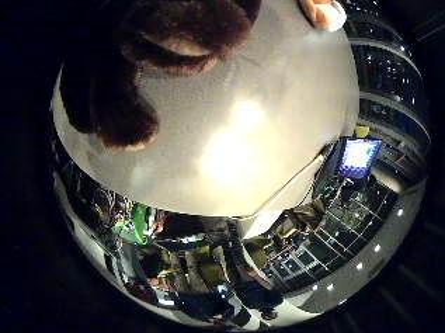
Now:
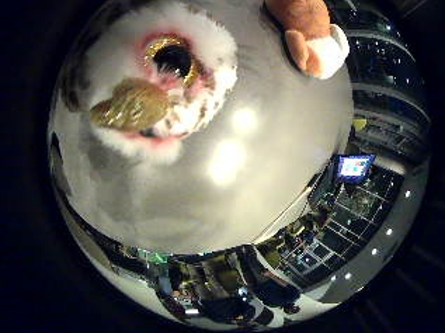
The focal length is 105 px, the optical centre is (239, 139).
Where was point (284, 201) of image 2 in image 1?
[298, 156]
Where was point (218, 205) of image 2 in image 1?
[229, 94]
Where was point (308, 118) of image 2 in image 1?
[321, 64]
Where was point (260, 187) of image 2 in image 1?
[280, 102]
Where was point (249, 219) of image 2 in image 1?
[259, 159]
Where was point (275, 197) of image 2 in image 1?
[292, 138]
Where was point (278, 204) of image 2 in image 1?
[292, 156]
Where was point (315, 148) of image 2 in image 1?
[328, 105]
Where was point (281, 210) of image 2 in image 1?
[292, 171]
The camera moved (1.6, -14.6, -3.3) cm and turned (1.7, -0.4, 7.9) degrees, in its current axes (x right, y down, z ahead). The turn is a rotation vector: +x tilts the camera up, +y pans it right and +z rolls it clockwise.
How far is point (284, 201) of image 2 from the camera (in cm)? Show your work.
Same point in image 1: (298, 156)
Lens distortion: too large to triangulate
Depth ≈ 25.3 cm
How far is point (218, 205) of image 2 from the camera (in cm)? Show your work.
Same point in image 1: (229, 94)
Lens distortion: too large to triangulate
Depth ≈ 14.4 cm
